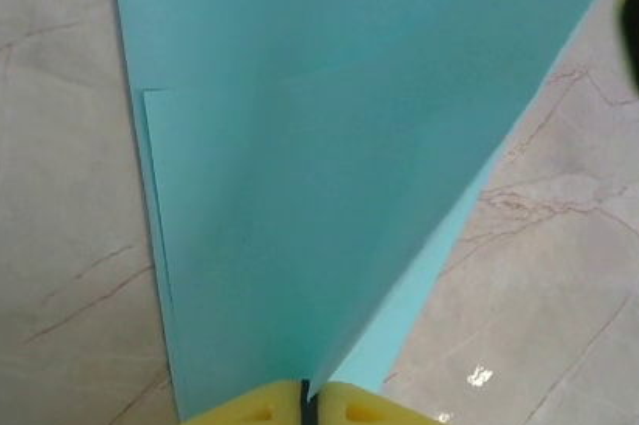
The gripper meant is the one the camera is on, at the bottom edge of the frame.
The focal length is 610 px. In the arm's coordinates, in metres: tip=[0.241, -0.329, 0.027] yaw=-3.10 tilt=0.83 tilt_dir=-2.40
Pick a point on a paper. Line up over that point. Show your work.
Paper: pixel (346, 45)
Going straight down, the gripper lands at: (271, 401)
Gap right in the image ≈ 0.017 m
Gap up in the image ≈ 0.062 m
Image right, in the arm's axes = (cos(yaw), sin(yaw)) = (cos(-3.10), sin(-3.10)) = (-0.999, -0.042)
Image up, in the arm's axes = (-sin(yaw), cos(yaw)) = (0.042, -0.999)
Move = gap right · image right + gap up · image up = 0.017 · (-0.999, -0.042) + 0.062 · (0.042, -0.999) = (-0.014, -0.063) m
Goal = tip + move = (0.241, -0.329) + (-0.014, -0.063) = (0.227, -0.392) m
Distance to move = √((-0.014)² + (-0.063)²) = 0.065 m
Lined up already (within 0.02 m)? 0.065 ≥ 0.02, so no
